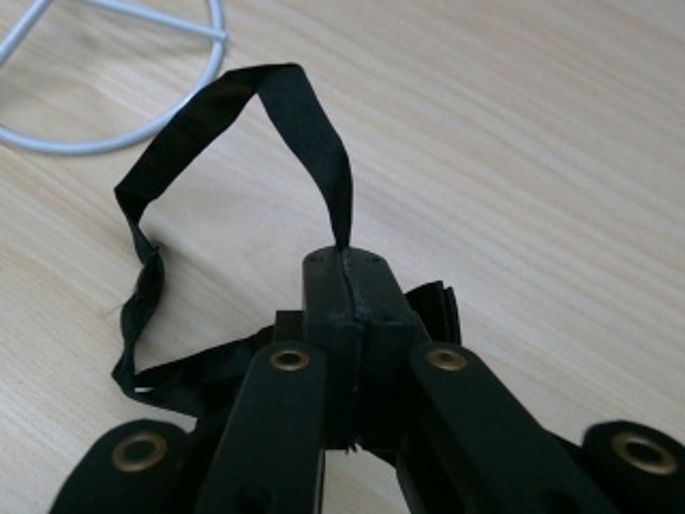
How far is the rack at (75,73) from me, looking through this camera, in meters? 0.211 meters, roughly.
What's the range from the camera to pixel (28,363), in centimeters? Roughly 17.2 centimeters.
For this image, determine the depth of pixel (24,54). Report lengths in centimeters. Roughly 21.0 centimeters.
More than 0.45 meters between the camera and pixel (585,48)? No.
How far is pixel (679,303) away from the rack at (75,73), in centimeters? roughly 30.1 centimeters
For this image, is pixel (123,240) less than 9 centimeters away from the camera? No.
